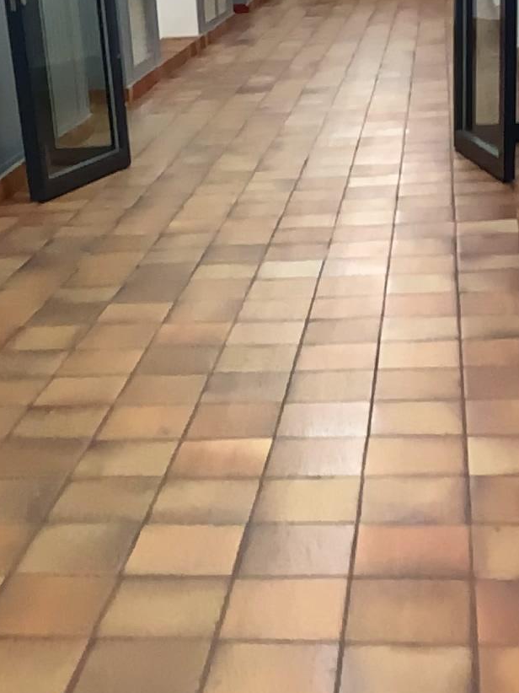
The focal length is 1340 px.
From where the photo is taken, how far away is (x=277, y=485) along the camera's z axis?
126 inches

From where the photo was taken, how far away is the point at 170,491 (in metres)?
3.21

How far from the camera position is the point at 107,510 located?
10.3ft

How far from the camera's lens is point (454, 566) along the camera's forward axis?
2.78 metres

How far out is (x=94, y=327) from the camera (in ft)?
14.6

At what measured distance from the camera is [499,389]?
3696mm

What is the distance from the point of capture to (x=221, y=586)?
276cm
